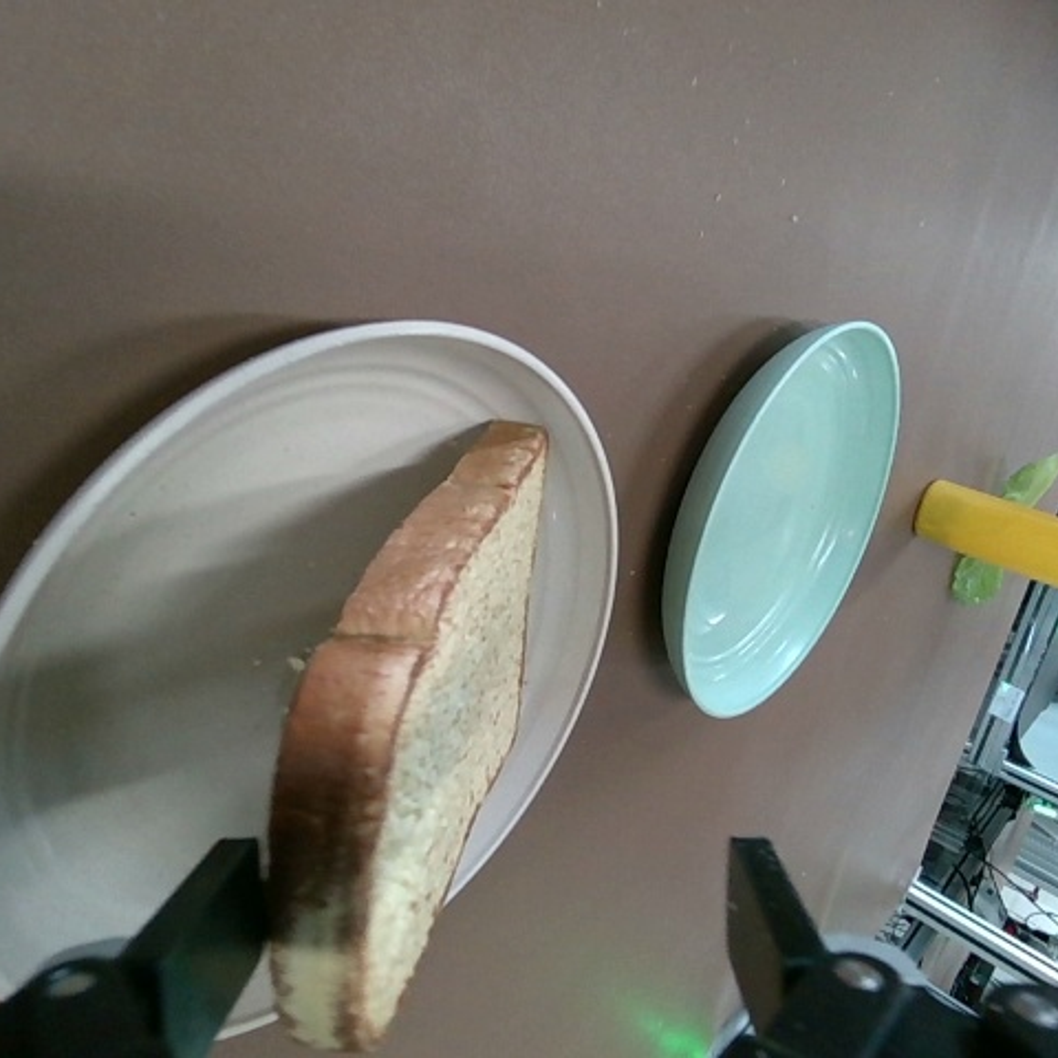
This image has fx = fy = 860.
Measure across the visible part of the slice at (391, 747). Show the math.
Actual span ≈ 14.7 cm
Endpoints: (280, 1006), (530, 425)
Span in the image = sqrt((530 - 280)^2 + (1006 - 425)^2) = 633 px
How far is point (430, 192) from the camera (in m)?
0.216
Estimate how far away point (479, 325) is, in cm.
24.4
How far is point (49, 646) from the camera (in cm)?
16.8
